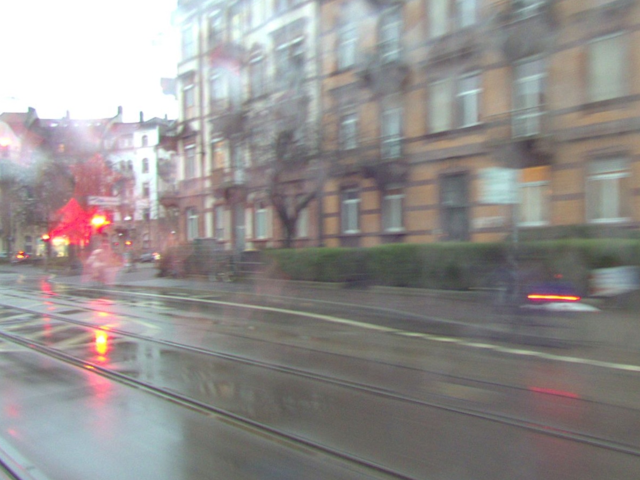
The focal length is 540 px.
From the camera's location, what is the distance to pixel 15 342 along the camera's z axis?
9205 mm

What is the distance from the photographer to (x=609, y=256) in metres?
10.7

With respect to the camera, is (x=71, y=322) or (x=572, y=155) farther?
(x=572, y=155)

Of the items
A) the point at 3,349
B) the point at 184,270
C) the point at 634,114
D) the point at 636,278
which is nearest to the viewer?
the point at 3,349

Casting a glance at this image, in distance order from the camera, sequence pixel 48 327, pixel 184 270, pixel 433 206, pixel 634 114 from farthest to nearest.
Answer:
pixel 184 270 → pixel 433 206 → pixel 634 114 → pixel 48 327

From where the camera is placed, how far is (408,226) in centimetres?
2131

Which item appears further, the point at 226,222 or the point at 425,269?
the point at 226,222

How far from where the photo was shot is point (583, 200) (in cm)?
1591

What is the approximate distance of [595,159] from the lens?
15822 millimetres

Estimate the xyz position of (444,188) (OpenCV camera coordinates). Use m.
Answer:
(4.86, -1.92, 20.33)

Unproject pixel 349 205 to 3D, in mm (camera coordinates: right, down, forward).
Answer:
(1487, -1600, 25945)

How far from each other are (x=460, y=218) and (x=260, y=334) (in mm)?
13421

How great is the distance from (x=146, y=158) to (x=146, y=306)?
70.2 meters

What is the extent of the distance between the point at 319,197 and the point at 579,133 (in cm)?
1237

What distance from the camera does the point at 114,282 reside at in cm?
2457

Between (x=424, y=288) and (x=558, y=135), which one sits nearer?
(x=424, y=288)

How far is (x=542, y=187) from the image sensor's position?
17268 millimetres

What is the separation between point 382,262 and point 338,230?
932cm

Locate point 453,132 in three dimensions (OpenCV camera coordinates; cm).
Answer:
(500, -389, 1959)

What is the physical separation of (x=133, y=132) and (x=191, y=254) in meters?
60.7

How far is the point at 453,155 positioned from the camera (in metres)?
19.7

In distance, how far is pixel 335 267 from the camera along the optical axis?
1697 centimetres

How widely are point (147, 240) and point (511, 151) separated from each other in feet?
234
